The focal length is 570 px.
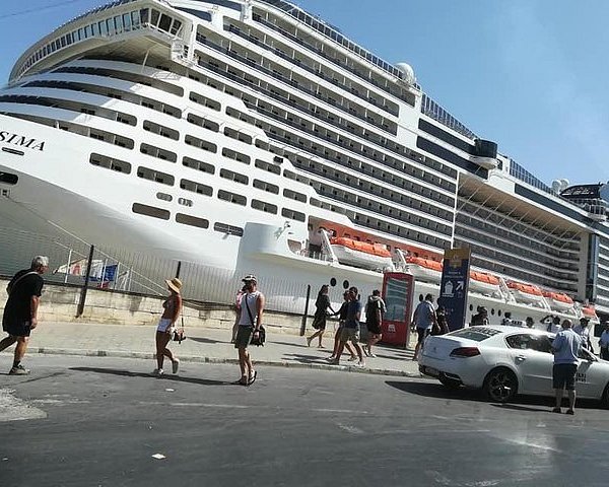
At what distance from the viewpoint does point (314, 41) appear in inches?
1329

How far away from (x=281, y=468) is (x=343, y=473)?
512mm

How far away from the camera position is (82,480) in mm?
3920

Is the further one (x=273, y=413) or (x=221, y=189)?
(x=221, y=189)

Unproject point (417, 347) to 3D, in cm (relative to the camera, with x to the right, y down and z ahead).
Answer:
(305, 280, 1530)

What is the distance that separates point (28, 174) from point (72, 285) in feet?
24.3

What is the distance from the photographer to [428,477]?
4.81 metres

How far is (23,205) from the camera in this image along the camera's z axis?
19.3 metres

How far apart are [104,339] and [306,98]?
2282cm

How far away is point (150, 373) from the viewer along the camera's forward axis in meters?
8.62

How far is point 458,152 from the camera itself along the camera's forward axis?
45094 millimetres

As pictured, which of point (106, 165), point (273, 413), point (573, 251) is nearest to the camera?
point (273, 413)

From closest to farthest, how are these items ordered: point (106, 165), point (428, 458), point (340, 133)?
point (428, 458)
point (106, 165)
point (340, 133)

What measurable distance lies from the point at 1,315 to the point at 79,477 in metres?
9.41

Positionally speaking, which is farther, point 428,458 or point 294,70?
point 294,70

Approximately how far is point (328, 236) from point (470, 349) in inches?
774

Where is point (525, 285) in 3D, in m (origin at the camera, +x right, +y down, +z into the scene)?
(18.40, 3.51, 47.38)

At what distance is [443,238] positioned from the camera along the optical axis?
40.6 metres

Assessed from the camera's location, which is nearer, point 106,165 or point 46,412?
point 46,412

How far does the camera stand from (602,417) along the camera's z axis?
9.60 m

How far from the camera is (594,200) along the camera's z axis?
227ft

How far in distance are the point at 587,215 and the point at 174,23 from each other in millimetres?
56149

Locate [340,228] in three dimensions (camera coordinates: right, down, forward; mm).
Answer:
(1986, -811, 31328)
